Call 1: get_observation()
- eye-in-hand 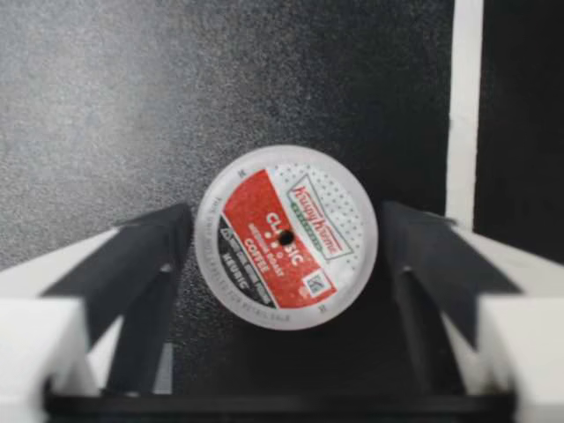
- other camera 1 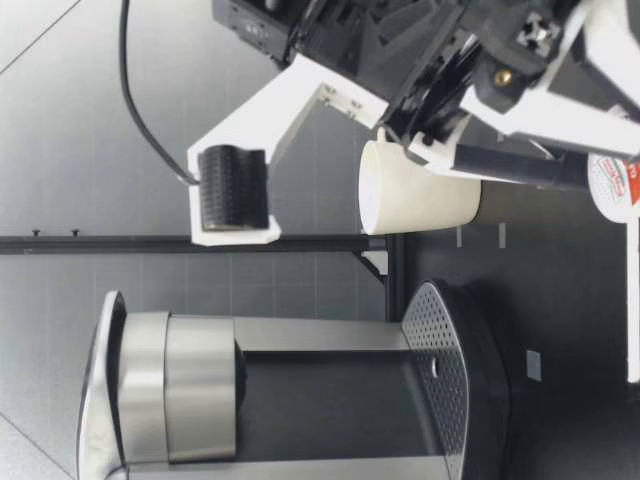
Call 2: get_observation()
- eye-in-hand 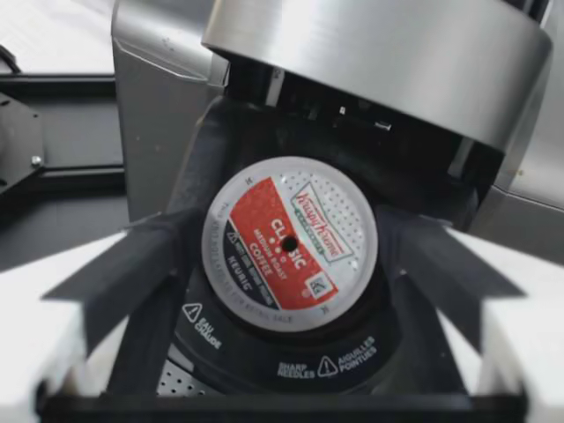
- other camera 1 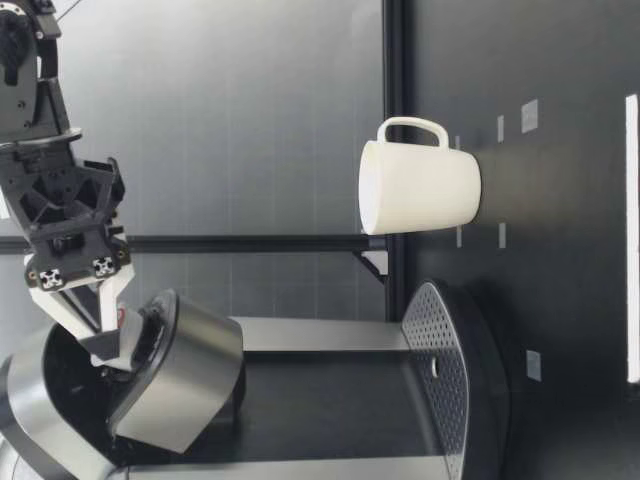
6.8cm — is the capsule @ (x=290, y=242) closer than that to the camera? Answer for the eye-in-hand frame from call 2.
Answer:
no
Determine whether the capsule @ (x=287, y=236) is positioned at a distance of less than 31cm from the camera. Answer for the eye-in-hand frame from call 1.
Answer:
yes
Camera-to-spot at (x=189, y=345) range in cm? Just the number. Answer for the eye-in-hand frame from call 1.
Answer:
19.9
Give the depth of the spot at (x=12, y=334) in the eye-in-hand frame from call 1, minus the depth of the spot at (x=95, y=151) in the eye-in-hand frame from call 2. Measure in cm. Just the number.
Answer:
-51.3
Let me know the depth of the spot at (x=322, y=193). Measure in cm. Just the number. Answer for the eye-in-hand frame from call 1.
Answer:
15.1
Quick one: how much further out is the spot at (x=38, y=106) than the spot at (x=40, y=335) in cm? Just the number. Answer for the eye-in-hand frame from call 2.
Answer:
55.0
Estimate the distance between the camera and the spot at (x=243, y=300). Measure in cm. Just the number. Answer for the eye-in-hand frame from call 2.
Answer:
12.3
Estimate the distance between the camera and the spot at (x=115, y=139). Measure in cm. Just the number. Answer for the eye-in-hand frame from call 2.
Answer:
59.6
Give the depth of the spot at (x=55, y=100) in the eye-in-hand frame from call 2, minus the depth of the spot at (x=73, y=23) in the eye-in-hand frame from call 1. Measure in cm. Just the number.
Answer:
43.3
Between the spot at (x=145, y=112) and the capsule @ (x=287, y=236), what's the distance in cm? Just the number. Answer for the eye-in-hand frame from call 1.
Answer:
7.6
